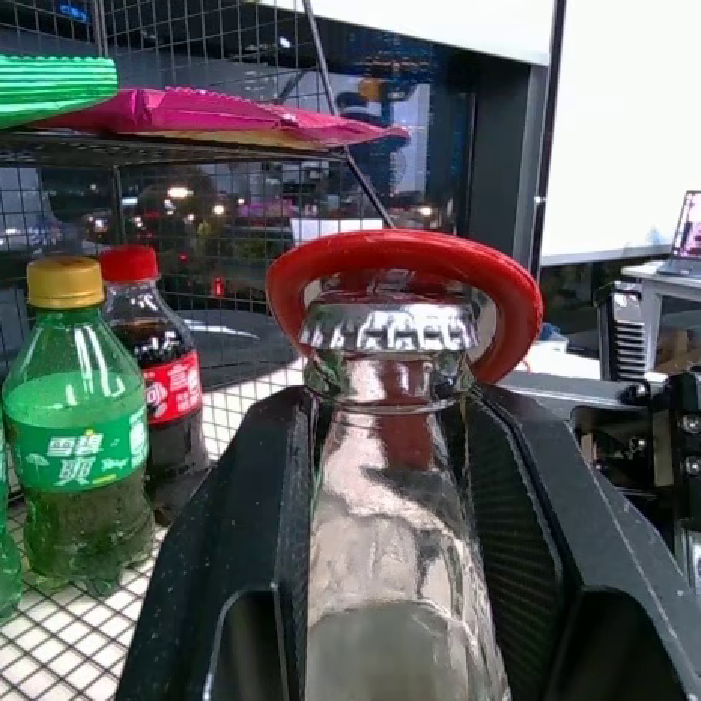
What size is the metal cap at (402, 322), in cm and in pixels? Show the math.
Actual size ≈ 2.7 cm
Endpoints: (304, 322), (474, 322)
Size in the image = 474 − 304 = 170 px
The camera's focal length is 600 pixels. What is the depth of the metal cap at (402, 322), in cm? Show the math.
Depth = focal length × actual size ÷ size in the image = 600 × 2.7 ÷ 170 = 9.5 cm
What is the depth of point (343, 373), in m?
0.09
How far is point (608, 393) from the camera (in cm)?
16.8
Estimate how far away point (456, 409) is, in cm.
9.6
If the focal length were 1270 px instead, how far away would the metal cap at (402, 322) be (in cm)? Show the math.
Depth = focal length × actual size ÷ size in the image = 1270 × 2.7 ÷ 170 = 20.2 cm
